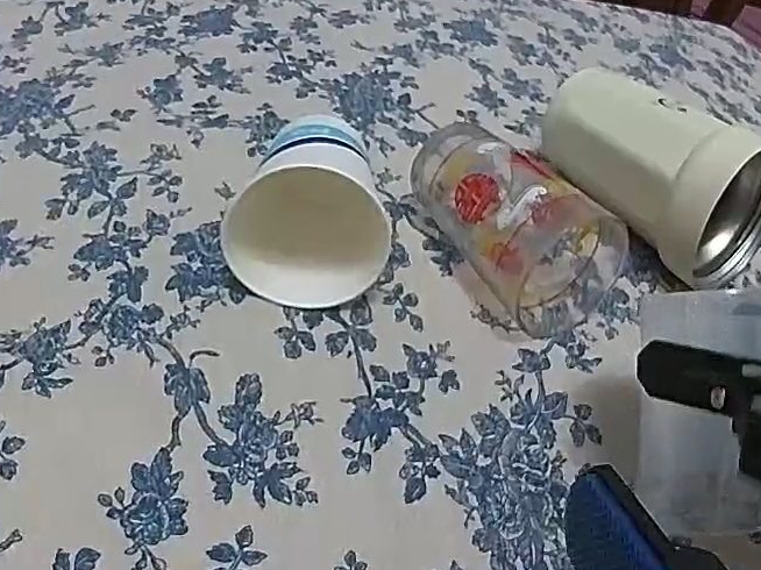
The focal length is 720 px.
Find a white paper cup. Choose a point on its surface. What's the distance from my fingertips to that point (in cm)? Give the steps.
Where the fingertips would meet: at (279, 463), depth: about 13.1 cm
White paper cup: at (311, 228), depth: about 30.5 cm
Ahead = object depth - fingertip depth = 30.5 - 13.1 = 17.4 cm
Right of the fingertips: about 1.3 cm
Down from the fingertips: about -5.5 cm
Distance = sqrt(ahead^2 + right^2 + down^2) = sqrt(17.4^2 + 1.3^2 + (-5.5)^2) = 18.3 cm
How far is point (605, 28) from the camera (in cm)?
66.9
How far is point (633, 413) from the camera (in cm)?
28.3
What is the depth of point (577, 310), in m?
0.33
